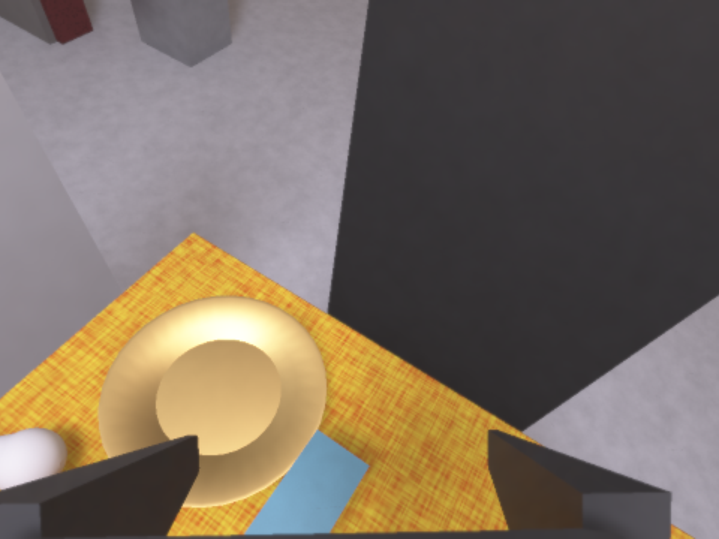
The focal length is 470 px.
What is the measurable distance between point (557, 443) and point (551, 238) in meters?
0.917

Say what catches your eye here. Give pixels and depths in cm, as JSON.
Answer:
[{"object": "plate", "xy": [217, 393], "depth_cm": 40.4}, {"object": "block", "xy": [312, 490], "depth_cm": 31.8}, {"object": "bulb", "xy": [3, 457], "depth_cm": 32.4}]

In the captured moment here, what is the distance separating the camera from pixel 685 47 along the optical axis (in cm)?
44.6

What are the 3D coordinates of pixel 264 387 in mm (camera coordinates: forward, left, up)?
(411, 82, -102)

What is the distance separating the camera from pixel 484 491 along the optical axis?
0.386 m

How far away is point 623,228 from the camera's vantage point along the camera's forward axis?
614 millimetres

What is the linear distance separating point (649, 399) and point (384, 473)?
4.726 feet

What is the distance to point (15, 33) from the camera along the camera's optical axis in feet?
6.921

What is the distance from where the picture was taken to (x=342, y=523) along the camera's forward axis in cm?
36.2

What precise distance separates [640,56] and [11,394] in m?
0.659

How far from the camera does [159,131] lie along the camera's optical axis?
6.172ft

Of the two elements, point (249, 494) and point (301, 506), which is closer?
point (301, 506)

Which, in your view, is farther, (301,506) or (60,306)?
(60,306)

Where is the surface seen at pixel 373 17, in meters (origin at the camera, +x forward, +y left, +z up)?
(0.605, -0.019, 0.326)

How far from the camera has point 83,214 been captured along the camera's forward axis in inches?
63.44

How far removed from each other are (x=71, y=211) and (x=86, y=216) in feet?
3.480

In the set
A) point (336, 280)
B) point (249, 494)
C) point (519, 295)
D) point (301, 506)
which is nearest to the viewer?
point (301, 506)

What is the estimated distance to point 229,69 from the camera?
216.2 cm
